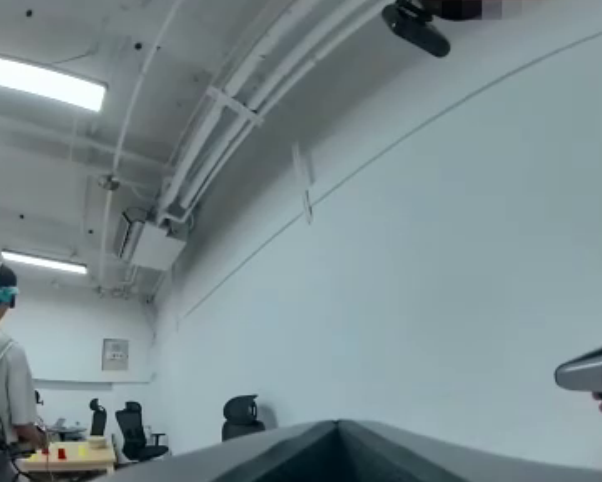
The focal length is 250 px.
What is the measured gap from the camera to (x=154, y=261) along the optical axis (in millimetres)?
3043

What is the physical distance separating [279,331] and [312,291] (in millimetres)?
346

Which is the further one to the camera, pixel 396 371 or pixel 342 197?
pixel 342 197

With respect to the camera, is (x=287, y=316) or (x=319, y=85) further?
(x=319, y=85)

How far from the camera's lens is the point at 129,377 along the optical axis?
3.598 m

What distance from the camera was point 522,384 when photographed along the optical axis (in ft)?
1.549

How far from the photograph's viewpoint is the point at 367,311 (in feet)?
3.208

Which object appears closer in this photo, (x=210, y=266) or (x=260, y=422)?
(x=260, y=422)

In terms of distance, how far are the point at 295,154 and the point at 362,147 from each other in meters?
0.535

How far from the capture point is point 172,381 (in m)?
2.862

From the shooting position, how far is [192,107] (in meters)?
2.331

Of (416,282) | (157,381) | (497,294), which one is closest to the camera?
(497,294)

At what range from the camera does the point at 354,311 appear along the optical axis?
103.1 cm

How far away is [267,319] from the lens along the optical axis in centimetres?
150.7

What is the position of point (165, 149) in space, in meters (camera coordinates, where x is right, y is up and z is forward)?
(-1.436, 1.017, 2.609)

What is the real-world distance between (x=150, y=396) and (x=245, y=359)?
364.7 centimetres

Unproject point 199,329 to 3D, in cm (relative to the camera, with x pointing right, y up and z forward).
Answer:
(-106.1, -86.2, 240.0)

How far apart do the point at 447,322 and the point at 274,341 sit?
1003 millimetres

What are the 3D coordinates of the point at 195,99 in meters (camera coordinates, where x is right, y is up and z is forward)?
(-0.987, 1.352, 2.268)

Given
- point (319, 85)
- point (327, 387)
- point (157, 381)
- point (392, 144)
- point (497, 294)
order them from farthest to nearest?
point (157, 381) > point (319, 85) > point (392, 144) > point (327, 387) > point (497, 294)

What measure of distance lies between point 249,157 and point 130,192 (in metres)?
1.478

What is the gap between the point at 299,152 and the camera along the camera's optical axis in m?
1.709

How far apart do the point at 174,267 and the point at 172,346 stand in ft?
3.834
